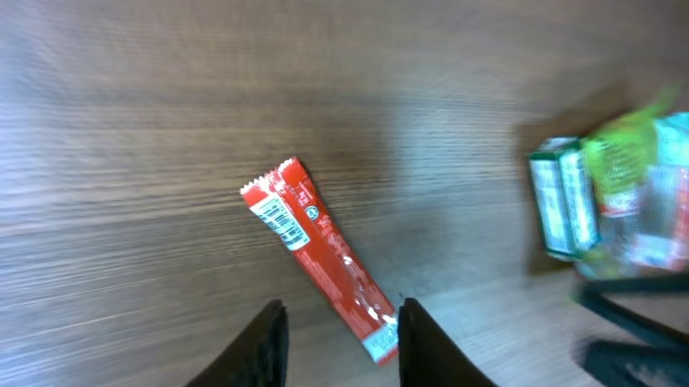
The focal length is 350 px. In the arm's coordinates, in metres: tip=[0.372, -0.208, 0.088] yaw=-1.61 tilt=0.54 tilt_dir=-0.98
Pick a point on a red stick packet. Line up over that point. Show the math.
Red stick packet: at (283, 200)
Spot straight below the gripper: (258, 230)
Offset right in the picture ≈ 0.012 m
Offset up in the picture ≈ 0.016 m
Picture right, in the arm's axes = (cos(yaw), sin(yaw)) = (cos(-1.61), sin(-1.61)) = (-0.039, -0.999)
Picture up, in the arm's axes = (-sin(yaw), cos(yaw)) = (0.999, -0.039)
Move = offset right · picture right + offset up · picture up = 0.012 · (-0.039, -0.999) + 0.016 · (0.999, -0.039) = (0.016, -0.013) m
Target = tip + move = (0.372, -0.208) + (0.016, -0.013) = (0.388, -0.221) m
Length of the move = √(0.016² + (-0.013)²) = 0.021 m
Lined up already (within 0.02 m)? 0.021 ≥ 0.02, so no
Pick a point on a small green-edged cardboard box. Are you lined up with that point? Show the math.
Small green-edged cardboard box: at (563, 184)
Spot straight below the gripper: (258, 230)
Offset right in the picture ≈ 0.221 m
Offset up in the picture ≈ 0.018 m
Picture right, in the arm's axes = (cos(yaw), sin(yaw)) = (cos(-1.61), sin(-1.61)) = (-0.039, -0.999)
Picture up, in the arm's axes = (-sin(yaw), cos(yaw)) = (0.999, -0.039)
Move = offset right · picture right + offset up · picture up = 0.221 · (-0.039, -0.999) + 0.018 · (0.999, -0.039) = (0.009, -0.221) m
Target = tip + move = (0.372, -0.208) + (0.009, -0.221) = (0.381, -0.429) m
Length of the move = √(0.009² + (-0.221)²) = 0.221 m
Lined up (within 0.02 m)? 0.221 ≥ 0.02, so no
